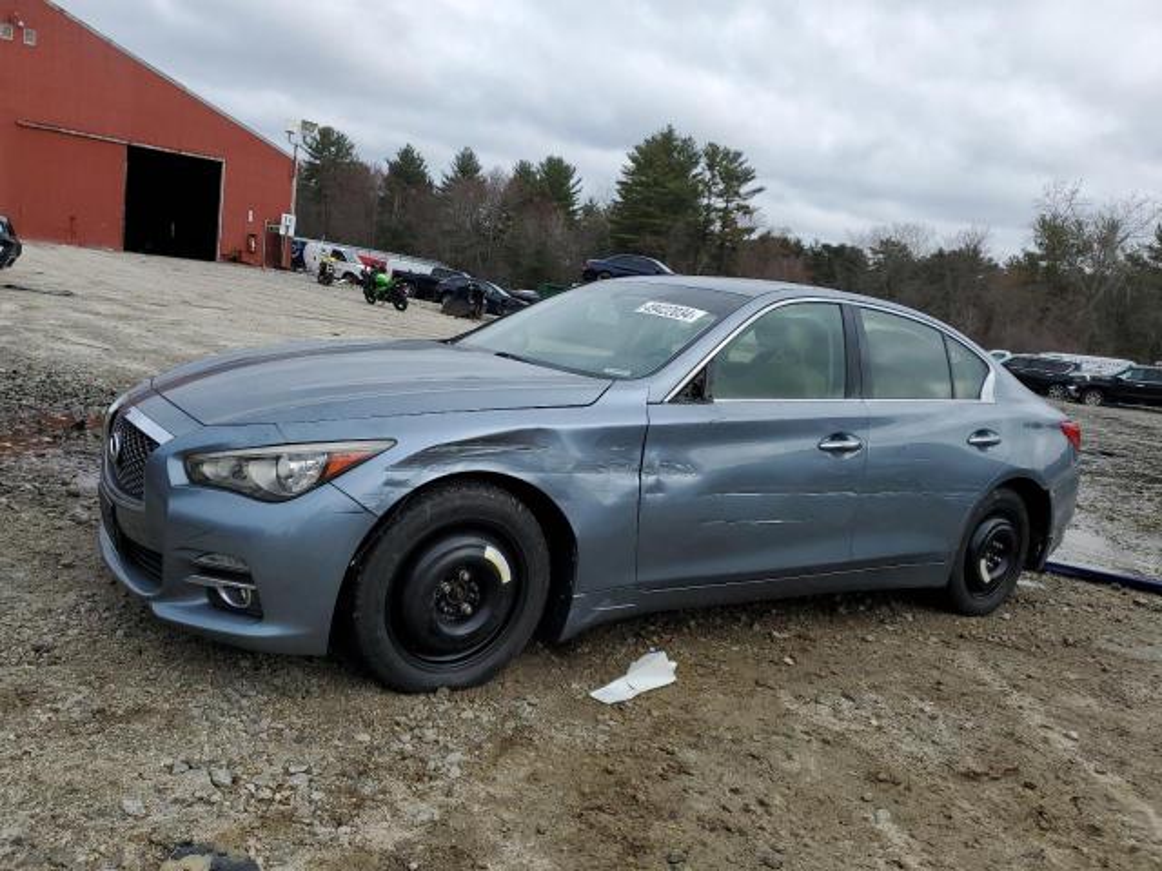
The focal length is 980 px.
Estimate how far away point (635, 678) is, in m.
3.81
